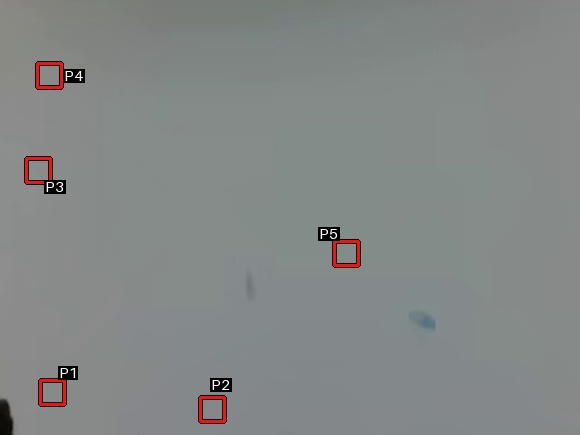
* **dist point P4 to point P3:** 6.0 centimeters
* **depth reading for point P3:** 45.3 centimeters
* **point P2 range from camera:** 38.3 centimeters
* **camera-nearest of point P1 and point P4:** point P1
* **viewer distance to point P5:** 42.8 centimeters
